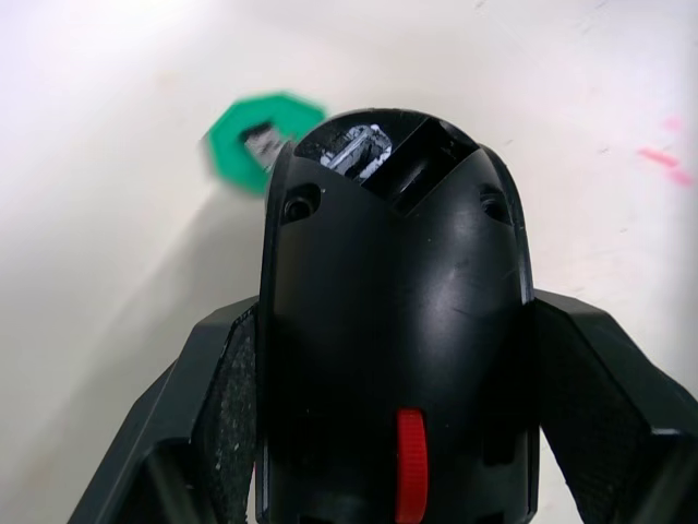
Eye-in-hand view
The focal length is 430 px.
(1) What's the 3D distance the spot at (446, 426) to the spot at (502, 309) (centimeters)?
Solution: 2.5 centimeters.
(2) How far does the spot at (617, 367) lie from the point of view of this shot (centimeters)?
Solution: 6.2 centimeters.
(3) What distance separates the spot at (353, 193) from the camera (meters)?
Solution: 0.090 meters.
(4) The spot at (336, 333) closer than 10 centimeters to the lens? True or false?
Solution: True.
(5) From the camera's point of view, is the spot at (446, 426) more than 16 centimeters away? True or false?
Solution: False.
